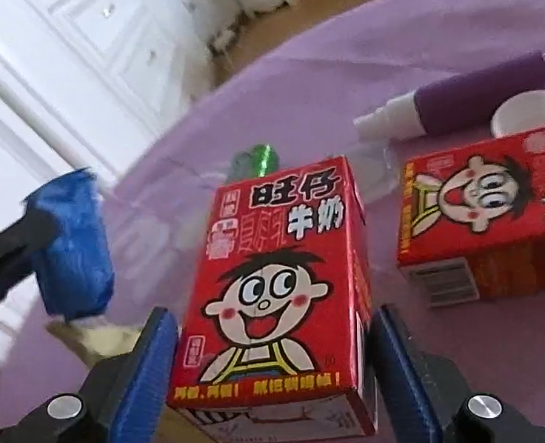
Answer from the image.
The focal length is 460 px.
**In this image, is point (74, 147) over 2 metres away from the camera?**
No.

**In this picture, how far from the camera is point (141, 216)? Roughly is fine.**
Around 0.36 metres.

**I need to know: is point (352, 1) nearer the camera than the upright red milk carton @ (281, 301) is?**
No.

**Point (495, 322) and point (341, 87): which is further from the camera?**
Point (341, 87).

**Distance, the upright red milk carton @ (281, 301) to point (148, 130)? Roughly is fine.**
Around 1.13 metres.

